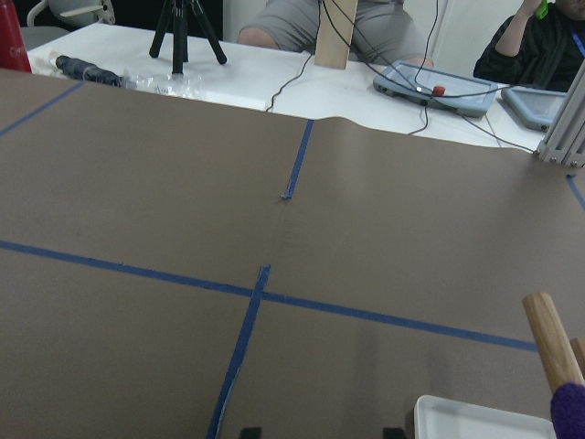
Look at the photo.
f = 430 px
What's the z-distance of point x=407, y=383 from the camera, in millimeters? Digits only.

321

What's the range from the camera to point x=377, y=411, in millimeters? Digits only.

303

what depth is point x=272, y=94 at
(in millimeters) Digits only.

878

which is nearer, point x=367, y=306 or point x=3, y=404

point x=3, y=404

